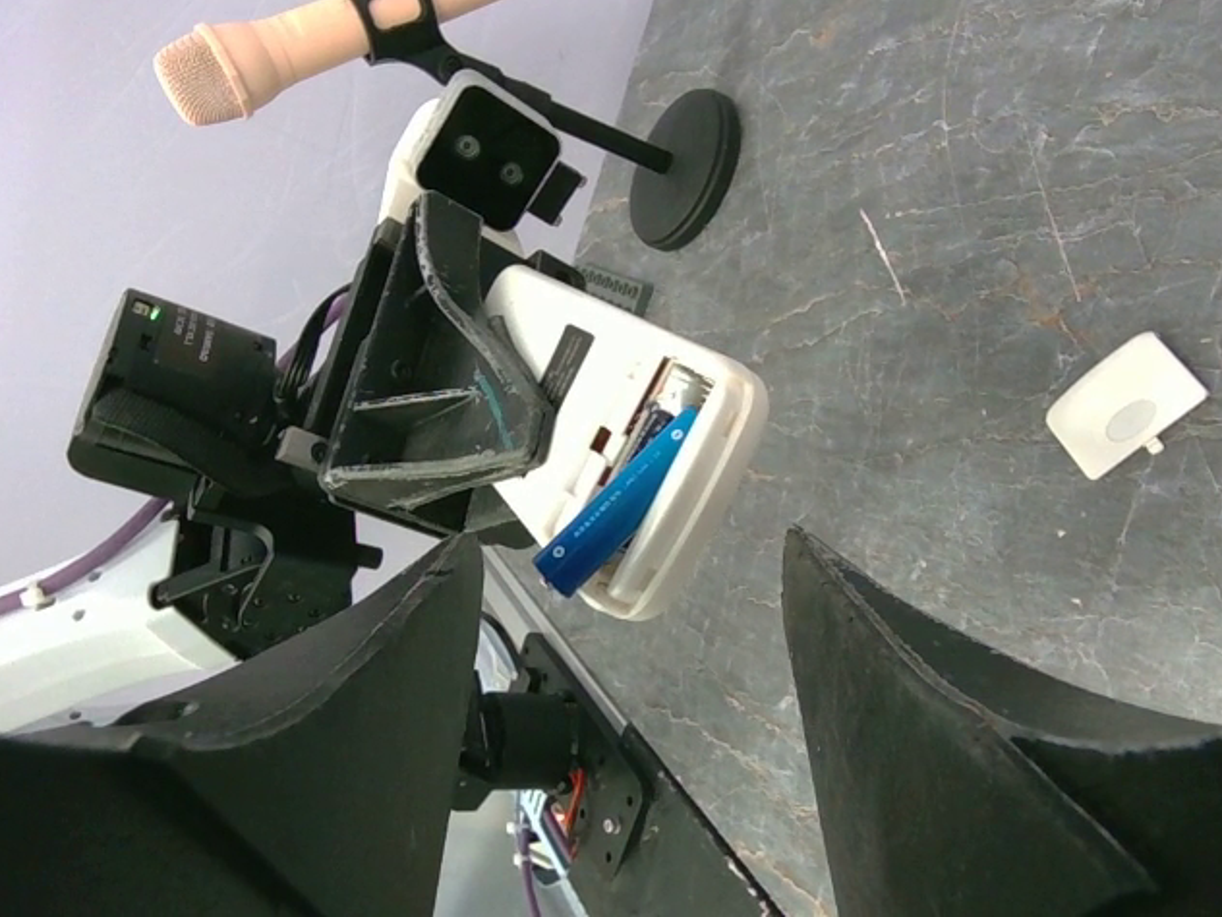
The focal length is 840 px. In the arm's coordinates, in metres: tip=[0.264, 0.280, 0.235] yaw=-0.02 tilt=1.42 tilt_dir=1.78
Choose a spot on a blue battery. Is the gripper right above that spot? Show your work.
Blue battery: at (615, 507)
Going straight down, the gripper lands at: (668, 558)
Error right in the image ≈ -0.005 m
Error up in the image ≈ 0.010 m
Image right, in the arm's axes = (cos(yaw), sin(yaw)) = (cos(-0.02), sin(-0.02)) = (1.000, -0.020)
Image up, in the arm's axes = (-sin(yaw), cos(yaw)) = (0.020, 1.000)
Move = error right × image right + error up × image up = -0.005 × (1.000, -0.020) + 0.010 × (0.020, 1.000) = (-0.005, 0.010) m
Target = tip + move = (0.264, 0.280) + (-0.005, 0.010) = (0.259, 0.290) m
Distance to move = √((-0.005)² + 0.010²) = 0.011 m
Lined up (within 0.02 m)? 0.011 < 0.02, so yes
